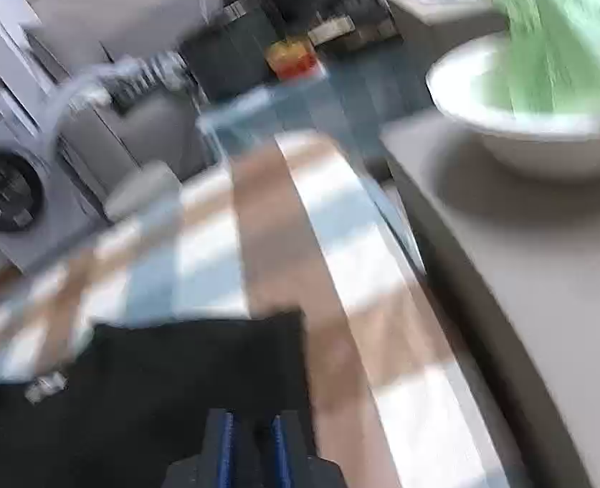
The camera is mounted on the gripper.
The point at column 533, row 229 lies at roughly 19.0cm from the camera.
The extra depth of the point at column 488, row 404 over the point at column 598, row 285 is 3.6cm.
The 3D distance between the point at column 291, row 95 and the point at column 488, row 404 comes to 93.2cm.
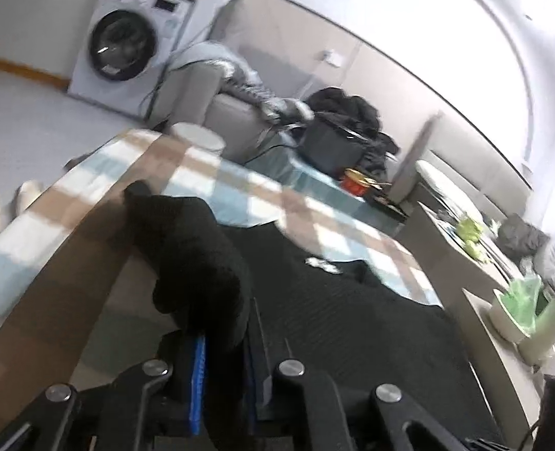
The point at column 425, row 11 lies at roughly 246.9cm from the camera.
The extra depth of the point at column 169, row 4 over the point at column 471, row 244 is 83.4cm.
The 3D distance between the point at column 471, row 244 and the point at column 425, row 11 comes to 276.5cm.
